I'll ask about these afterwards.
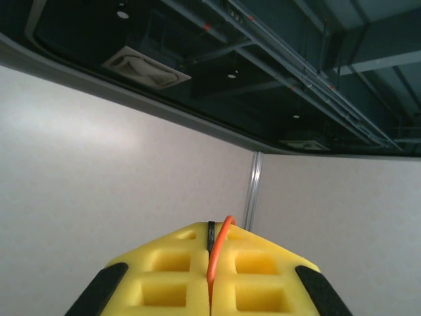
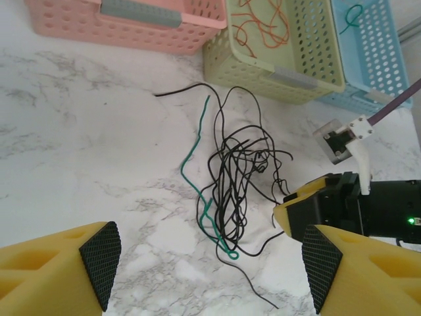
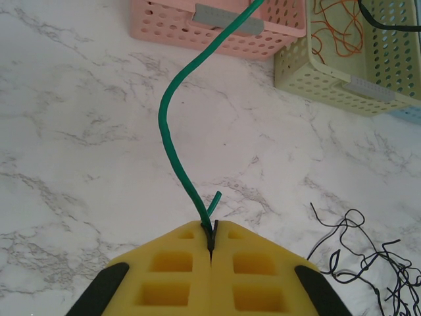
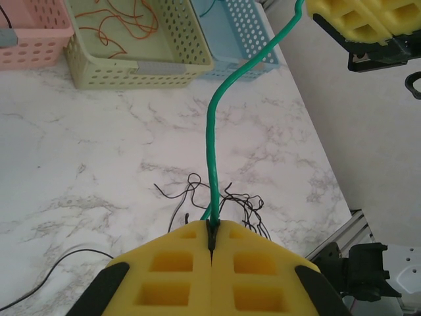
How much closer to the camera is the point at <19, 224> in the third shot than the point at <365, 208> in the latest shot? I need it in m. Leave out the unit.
0.51
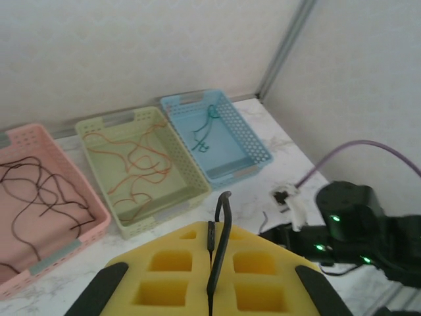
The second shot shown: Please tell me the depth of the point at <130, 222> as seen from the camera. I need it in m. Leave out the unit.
0.28
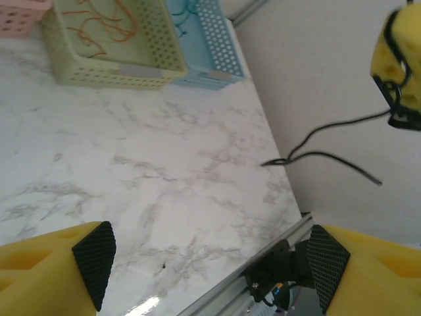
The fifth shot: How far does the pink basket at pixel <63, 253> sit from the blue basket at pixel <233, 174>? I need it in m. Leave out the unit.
0.38
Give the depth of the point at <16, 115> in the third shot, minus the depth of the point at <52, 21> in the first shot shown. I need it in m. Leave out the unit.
-2.83
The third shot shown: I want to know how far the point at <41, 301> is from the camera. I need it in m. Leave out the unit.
0.23
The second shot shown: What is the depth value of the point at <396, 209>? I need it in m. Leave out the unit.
0.23
